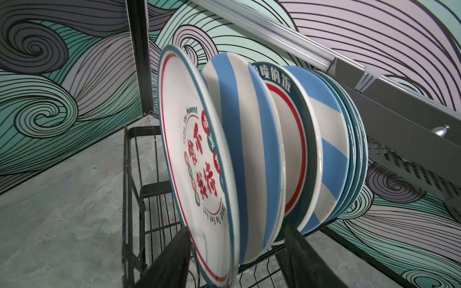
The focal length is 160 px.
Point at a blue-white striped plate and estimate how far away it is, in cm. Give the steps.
Location: (239, 92)
Edge pixels: (231, 53), (269, 241)
Size in pixels = √((269 - 231)² + (241 - 53)²) = 192 px
Physical size ≈ 14.2 cm
Distance from the camera = focal length × physical size / size in pixels = 160 × 14.2 / 192 = 11.8 cm
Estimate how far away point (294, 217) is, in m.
0.144
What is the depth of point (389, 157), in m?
0.205
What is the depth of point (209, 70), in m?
0.174
